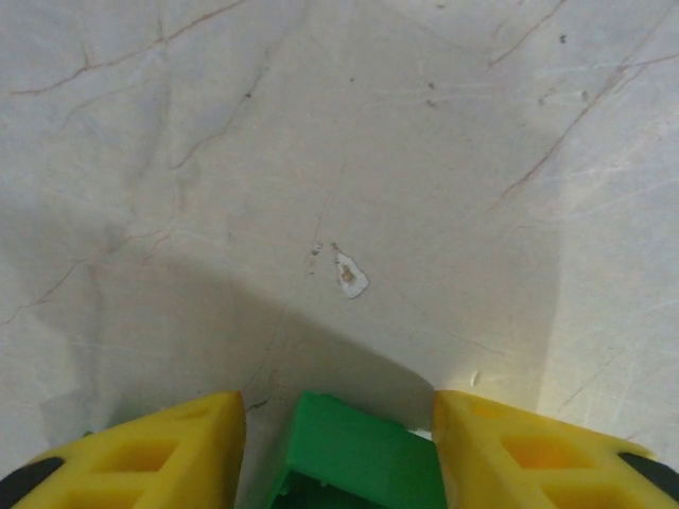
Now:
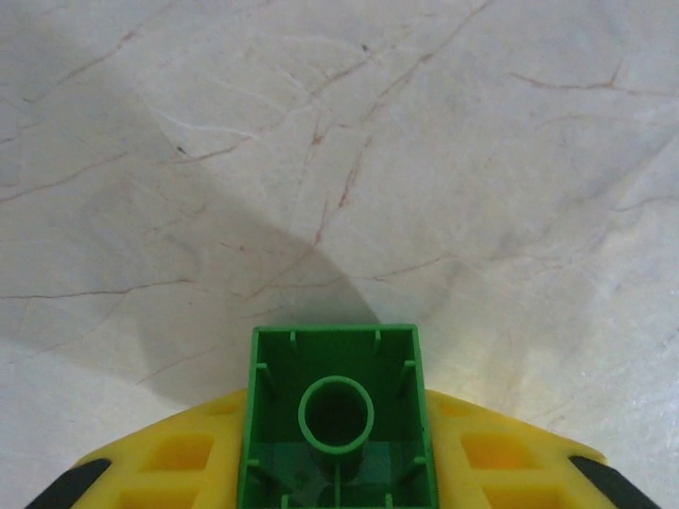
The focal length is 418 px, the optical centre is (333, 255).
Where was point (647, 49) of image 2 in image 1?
[92, 23]
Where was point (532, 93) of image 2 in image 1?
[37, 102]
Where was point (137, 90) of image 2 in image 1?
out of view
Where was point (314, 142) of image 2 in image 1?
out of view
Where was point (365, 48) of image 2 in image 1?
out of view
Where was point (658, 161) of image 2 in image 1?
[174, 111]
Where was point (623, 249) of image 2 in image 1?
[207, 199]
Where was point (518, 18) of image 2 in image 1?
out of view
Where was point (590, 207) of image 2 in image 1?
[151, 174]
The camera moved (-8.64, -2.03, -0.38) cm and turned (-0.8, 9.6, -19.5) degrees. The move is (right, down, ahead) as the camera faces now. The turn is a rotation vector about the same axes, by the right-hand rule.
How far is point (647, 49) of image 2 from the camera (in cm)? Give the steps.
Match in image 1: (92, 23)
Lens distortion: small
Without the rotation = (92, 23) rotated by (0.8, -9.6, 19.5) degrees = (95, -97)
Shift in x = 95 - 647 = -552 px
Pixels from centre = 95 - 333 = -238 px
Depth = (focal length * move right - pixels from centre * move ahead) / shift = (418 * (-8.64) - (-238) * (-0.38)) / (-552) = (-3611.52 - 90.44) / (-552) = -3701.96 / (-552) = 6.7 cm
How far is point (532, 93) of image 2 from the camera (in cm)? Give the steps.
Match in image 1: (37, 102)
Lens distortion: small
Without the rotation = (37, 102) rotated by (0.8, -9.6, 19.5) degrees = (0, -42)
Shift in x = 0 - 532 = -532 px
Pixels from centre = 0 - 333 = -333 px
Depth = (focal length * move right - pixels from centre * move ahead) / shift = (418 * (-8.64) - (-333) * (-0.38)) / (-532) = (-3611.52 - 126.54) / (-532) = -3738.06 / (-532) = 7.0 cm
